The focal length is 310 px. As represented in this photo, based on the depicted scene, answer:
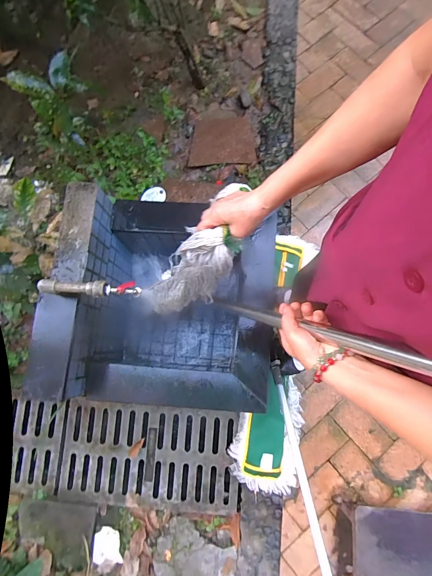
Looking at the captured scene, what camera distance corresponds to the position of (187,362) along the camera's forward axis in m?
1.20

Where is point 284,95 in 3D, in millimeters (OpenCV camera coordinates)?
(325, -918, 1468)

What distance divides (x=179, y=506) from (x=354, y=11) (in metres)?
2.36

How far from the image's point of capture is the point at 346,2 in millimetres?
1541

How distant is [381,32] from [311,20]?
0.36 m

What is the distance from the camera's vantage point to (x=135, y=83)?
1.47 metres

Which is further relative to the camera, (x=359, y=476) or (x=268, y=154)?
(x=268, y=154)

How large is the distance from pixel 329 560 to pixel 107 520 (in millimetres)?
803

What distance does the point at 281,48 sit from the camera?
59.66 inches

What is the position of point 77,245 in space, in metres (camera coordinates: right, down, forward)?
(-0.385, -0.118, 0.855)

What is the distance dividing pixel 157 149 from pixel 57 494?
144.9 cm

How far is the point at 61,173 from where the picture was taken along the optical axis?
4.494ft

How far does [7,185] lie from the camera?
1.38 m

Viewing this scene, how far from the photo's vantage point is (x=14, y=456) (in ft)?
3.93

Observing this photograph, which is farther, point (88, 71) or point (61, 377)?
point (88, 71)

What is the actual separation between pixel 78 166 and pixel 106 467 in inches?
49.21

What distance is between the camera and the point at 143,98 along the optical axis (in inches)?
58.07

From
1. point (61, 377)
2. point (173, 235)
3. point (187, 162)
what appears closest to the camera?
point (61, 377)

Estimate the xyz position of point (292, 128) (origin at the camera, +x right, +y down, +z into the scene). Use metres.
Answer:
(0.360, -0.745, 1.442)

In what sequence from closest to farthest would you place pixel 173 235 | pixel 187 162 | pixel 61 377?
1. pixel 61 377
2. pixel 173 235
3. pixel 187 162

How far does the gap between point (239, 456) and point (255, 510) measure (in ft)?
0.66

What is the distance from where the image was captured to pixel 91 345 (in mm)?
913
